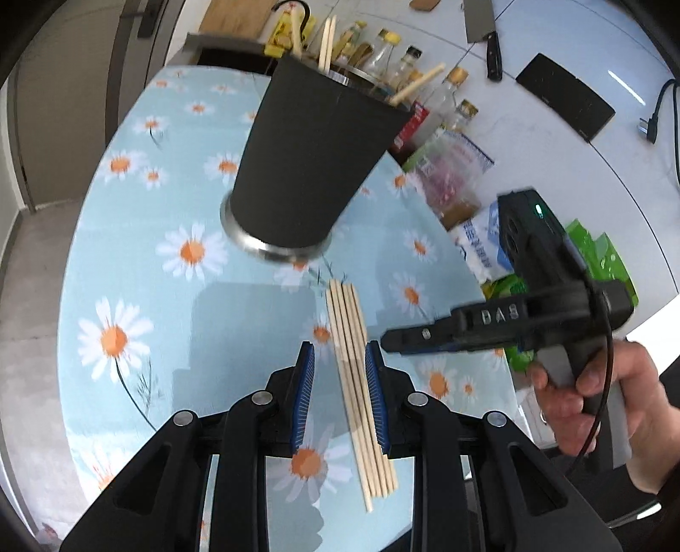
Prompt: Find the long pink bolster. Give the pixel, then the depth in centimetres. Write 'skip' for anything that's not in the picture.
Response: skip

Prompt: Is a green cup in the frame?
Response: No

Prompt: Is the point at 494,277 farther from the camera than the point at 509,246?
Response: Yes

Prompt: Where in the image do you see a tall black cup, and how far from the camera (in centimetres)? Write 'skip' for anything that's not in the picture.
Response: 314,162, 15.9 cm

Prompt: camera to the point at 229,308 longer than camera to the point at 219,235?
Response: No

